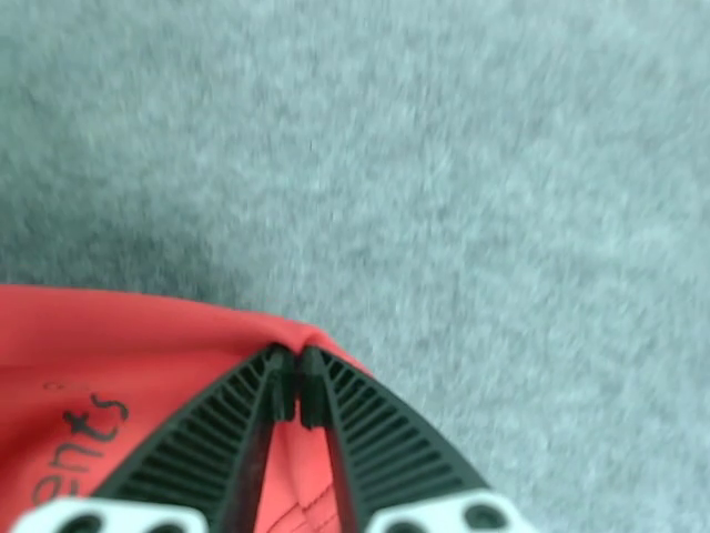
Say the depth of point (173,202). 9.4 inches
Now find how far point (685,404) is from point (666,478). 1.4 inches
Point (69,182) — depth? 9.3 inches
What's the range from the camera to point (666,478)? 9.2 inches
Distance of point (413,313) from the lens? 9.4 inches
